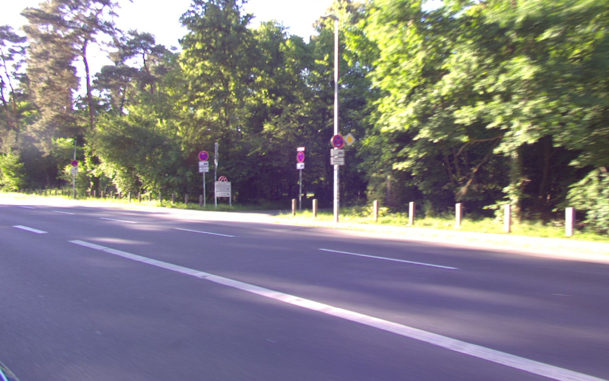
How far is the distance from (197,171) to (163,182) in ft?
21.6

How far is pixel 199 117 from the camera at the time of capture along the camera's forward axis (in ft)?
88.1

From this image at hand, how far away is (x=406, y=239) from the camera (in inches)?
396

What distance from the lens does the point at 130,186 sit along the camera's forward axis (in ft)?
109

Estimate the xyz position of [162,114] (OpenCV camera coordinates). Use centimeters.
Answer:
(-1373, -716, 3922)

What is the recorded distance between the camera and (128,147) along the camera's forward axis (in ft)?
102

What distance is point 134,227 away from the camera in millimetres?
13669

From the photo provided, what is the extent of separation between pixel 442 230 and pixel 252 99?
2173 centimetres

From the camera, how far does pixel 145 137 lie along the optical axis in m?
31.5

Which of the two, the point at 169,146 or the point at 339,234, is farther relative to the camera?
the point at 169,146

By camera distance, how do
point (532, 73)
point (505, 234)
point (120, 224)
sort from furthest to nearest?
point (120, 224) > point (505, 234) > point (532, 73)

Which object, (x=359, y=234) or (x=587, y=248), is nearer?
(x=587, y=248)

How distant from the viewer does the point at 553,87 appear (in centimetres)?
946

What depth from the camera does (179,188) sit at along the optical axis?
29.5 meters

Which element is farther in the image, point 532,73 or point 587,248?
point 532,73

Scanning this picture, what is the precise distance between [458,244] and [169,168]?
2532 cm

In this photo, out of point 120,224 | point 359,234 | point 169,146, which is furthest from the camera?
point 169,146

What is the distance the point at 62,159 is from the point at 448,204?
5477cm

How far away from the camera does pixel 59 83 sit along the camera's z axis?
33013 mm

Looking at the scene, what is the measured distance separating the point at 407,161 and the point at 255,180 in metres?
13.6

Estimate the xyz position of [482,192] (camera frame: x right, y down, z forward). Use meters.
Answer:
(7.33, 0.08, 16.23)

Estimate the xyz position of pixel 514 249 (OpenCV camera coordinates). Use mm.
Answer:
(4495, 1226, 8485)

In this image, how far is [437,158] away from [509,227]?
5.02 meters
